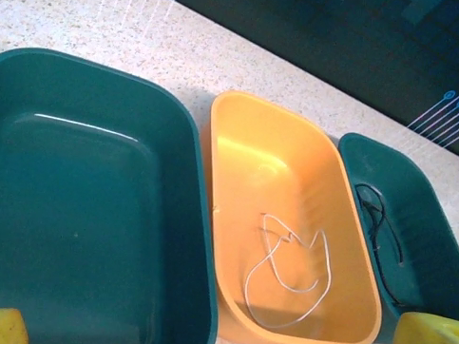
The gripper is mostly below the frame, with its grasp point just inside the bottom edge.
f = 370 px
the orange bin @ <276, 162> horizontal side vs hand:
right
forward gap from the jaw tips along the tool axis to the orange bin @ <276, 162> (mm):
346
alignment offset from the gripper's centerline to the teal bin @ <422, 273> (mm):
right: 262, then down: 216
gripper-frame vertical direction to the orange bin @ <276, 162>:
down
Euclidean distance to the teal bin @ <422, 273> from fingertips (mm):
450
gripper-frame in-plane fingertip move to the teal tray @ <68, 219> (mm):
left: 109, then down: 74
